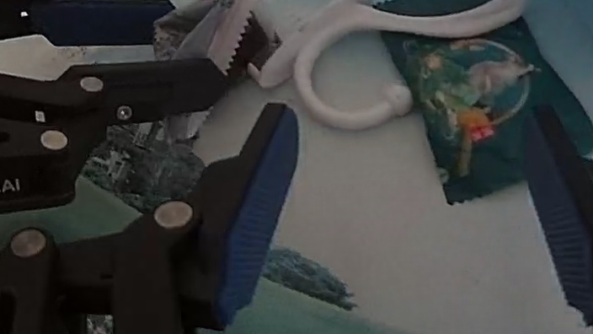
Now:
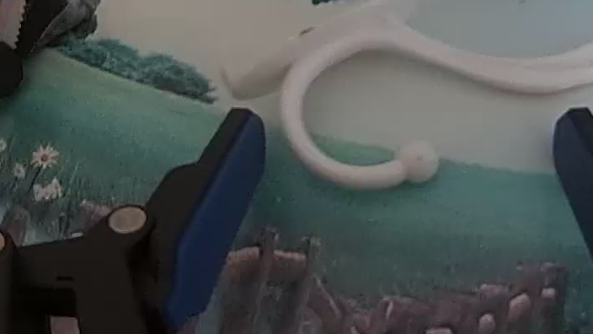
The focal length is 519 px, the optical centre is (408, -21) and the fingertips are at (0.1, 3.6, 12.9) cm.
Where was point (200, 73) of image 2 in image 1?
[333, 276]
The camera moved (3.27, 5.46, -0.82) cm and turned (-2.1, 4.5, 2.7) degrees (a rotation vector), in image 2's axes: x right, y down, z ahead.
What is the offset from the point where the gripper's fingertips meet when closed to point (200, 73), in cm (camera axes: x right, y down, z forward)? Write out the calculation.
In image 1: (333, 276)
Lens distortion: too large to triangulate
Depth: about 14.1 cm
Right of the camera: about -6.1 cm
Down from the camera: about 2.8 cm
From the fingertips = (right, down, depth) - fingertips = (-6.1, 2.8, 14.1) - (0.1, 3.6, 12.9) = (-6.2, -0.8, 1.2) cm
Between the fingers? no
